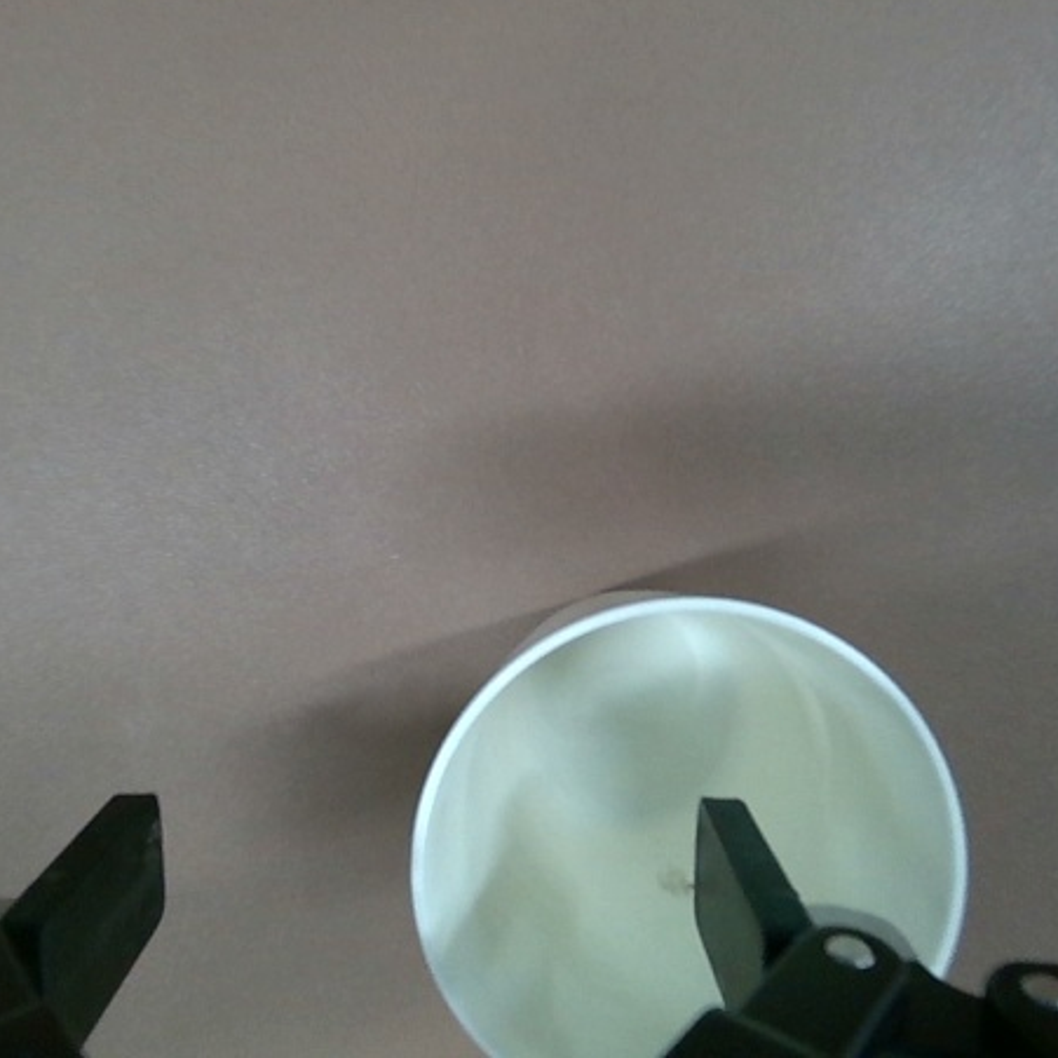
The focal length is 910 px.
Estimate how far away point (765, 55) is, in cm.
20.2
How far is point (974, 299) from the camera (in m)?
0.202
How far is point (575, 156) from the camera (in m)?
0.204
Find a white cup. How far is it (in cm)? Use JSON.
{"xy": [648, 704], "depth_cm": 20.5}
